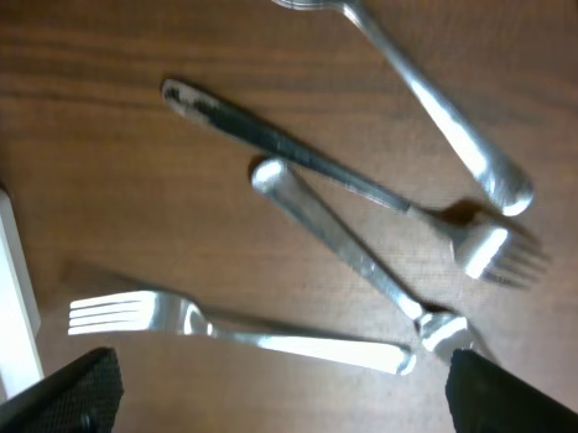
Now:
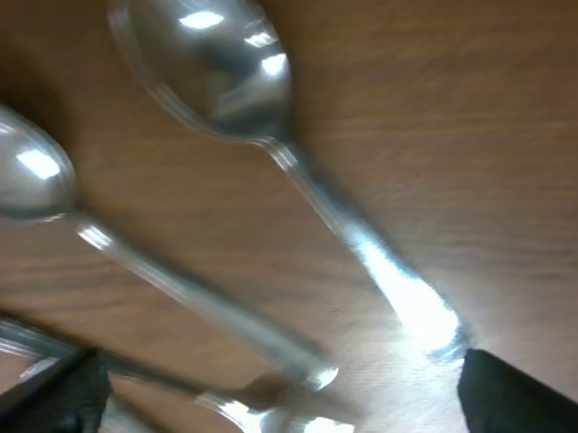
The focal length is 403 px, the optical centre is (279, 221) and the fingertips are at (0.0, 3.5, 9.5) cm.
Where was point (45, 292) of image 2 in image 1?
[287, 89]
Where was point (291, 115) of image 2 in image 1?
out of view
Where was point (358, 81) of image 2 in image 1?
out of view
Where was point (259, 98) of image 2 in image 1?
out of view
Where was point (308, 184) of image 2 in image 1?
out of view
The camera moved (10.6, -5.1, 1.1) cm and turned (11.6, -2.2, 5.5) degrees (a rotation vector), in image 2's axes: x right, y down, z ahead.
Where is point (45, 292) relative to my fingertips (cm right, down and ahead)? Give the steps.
Match in image 1: (287, 89)
Lens distortion: small
With the camera's turn undone = (287, 89) rotated by (-11.6, 2.2, -5.5) degrees = (293, 174)
Disparity in x = 293 - 45 = 248 px
Pixels from centre = 293 - 279 = 14 px
Depth = (focal length * move right - pixels from centre * move ahead) / disparity = (403 * 10.6 - 14 * 1.1) / 248 = (4271.8 - 15.4) / 248 = 4256.4 / 248 = 17.2 cm
Right of the camera ≈ -10.2 cm
Down from the camera ≈ 3.1 cm
From the fingertips = (right, down, depth) - fingertips = (-10.2, 3.1, 17.2) - (0.0, 3.5, 9.5) = (-10.2, -0.4, 7.7) cm
Between the fingers? no
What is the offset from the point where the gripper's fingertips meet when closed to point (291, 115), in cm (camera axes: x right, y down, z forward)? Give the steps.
Match in image 1: out of view, so can't triangulate
Estimated depth ≈ 15.2 cm
Right of the camera = (x - centre x) * depth / focal length = (291 - 279) * 15.2 / 403 = 0.5 cm
Down from the camera = (y - centre y) * depth / focal length = (115 - 221) * 15.2 / 403 = -4.0 cm
From the fingertips = (right, down, depth) - fingertips = (0.5, -4.0, 15.2) - (0.0, 3.5, 9.5) = (0.5, -7.5, 5.7) cm
Between the fingers? no
